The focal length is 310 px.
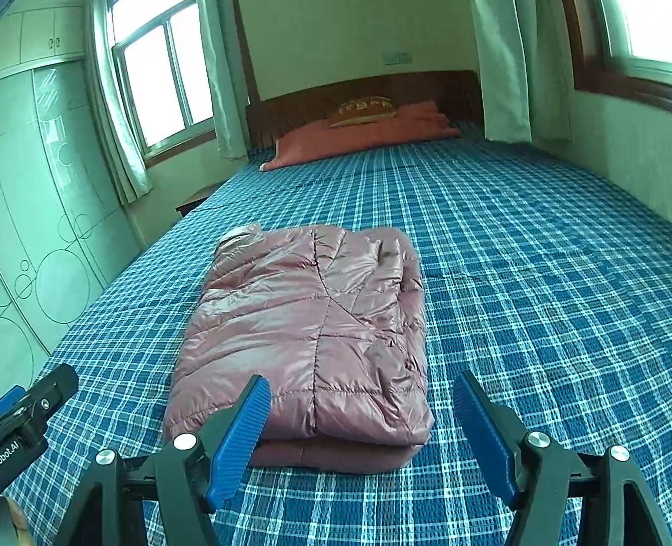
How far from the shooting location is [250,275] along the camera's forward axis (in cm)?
39.7

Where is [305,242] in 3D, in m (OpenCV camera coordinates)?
(-0.042, -0.042, 0.424)

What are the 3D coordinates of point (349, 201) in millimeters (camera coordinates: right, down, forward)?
(34, -189, 797)

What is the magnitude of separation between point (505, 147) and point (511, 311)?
104.6 cm

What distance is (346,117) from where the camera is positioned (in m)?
1.484

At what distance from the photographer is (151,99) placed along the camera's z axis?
1.891 m

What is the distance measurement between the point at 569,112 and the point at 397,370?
111.6 centimetres

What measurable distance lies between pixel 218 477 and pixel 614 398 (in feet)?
1.151

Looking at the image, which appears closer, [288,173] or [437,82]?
[288,173]

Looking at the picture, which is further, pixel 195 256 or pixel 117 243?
pixel 117 243

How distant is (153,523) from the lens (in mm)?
186

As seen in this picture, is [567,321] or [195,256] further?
[195,256]

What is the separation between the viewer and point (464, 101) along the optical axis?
1.658m

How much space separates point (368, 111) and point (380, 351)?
59.86 inches

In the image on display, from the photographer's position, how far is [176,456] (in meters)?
0.069

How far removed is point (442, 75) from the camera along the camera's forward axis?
160.8 centimetres

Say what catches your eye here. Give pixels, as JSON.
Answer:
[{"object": "wall", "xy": [658, 165]}]

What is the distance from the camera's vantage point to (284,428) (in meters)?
0.217
